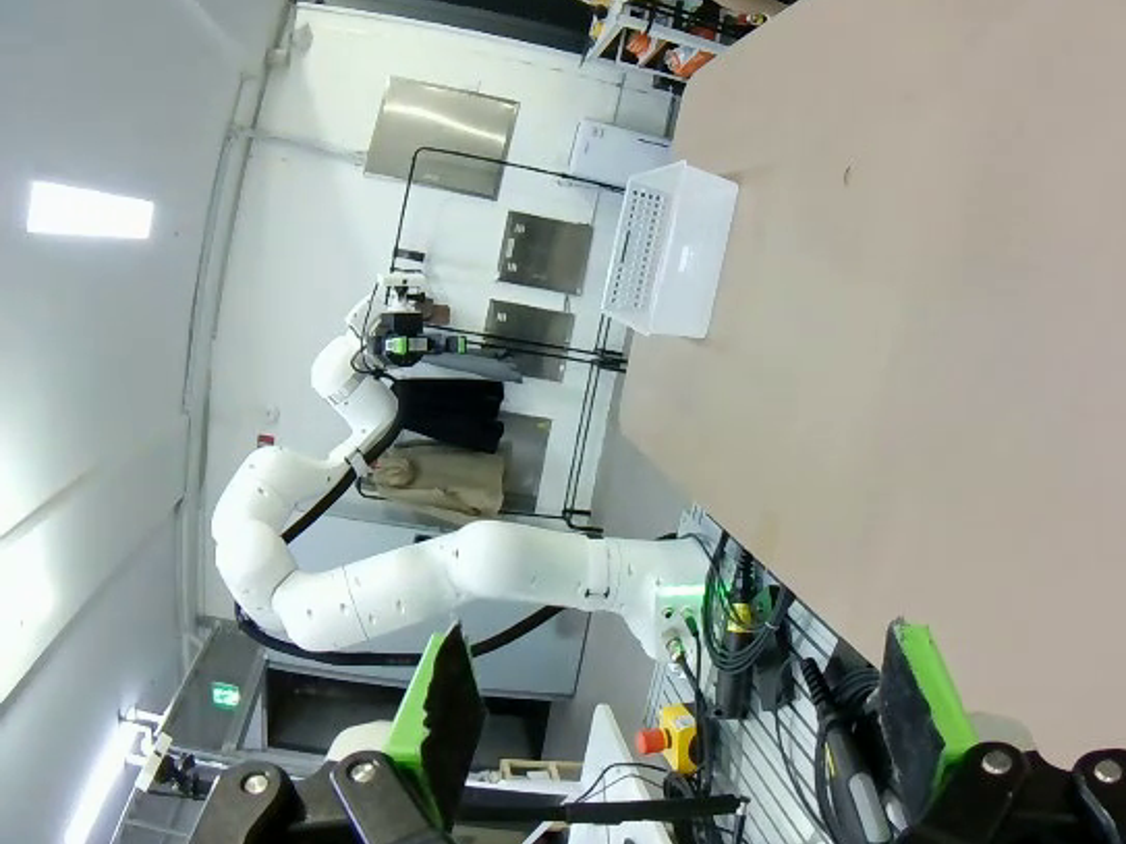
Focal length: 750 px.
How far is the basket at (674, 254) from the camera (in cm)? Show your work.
Actual size ≈ 19.8 cm
Edge pixels: (652, 334), (686, 165)
Size in pixels = √((686 − 652)² + (334 − 165)²) = 172 px
Distance from the camera = focal length × actual size / size in pixels = 750 × 19.8 / 172 = 86.3 cm
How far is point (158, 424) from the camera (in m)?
2.961
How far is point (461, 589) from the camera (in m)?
0.960
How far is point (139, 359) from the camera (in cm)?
265.6
